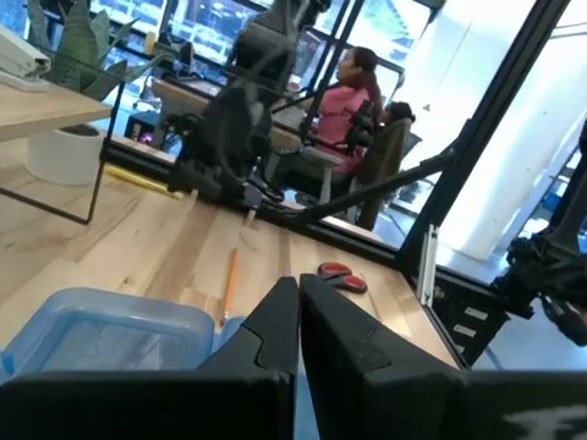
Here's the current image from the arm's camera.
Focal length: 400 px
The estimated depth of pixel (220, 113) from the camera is 0.47 m.
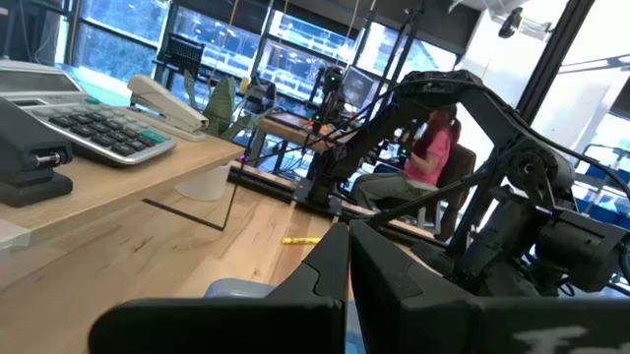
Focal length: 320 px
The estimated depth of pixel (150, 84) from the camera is 0.43 m.
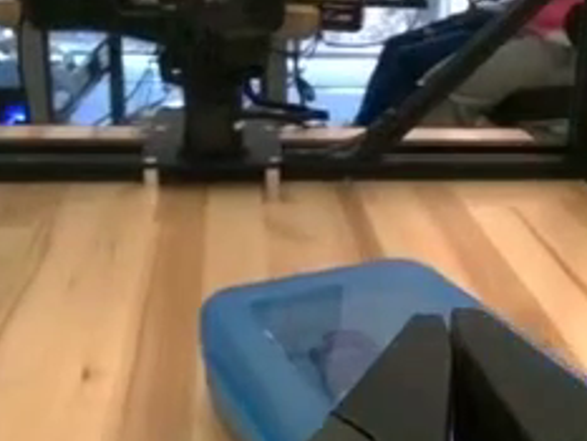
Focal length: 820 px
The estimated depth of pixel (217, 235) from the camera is 0.64 m.
